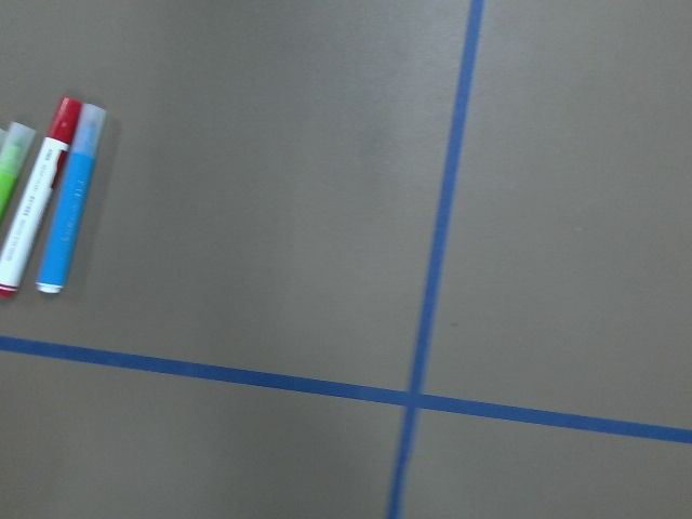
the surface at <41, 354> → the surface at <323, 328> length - 0.197 metres
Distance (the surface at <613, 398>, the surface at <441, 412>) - 0.130 metres
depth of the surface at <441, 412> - 0.362 metres
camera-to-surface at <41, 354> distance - 0.347 metres
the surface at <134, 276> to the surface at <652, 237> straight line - 0.385 metres
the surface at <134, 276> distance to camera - 0.355 metres
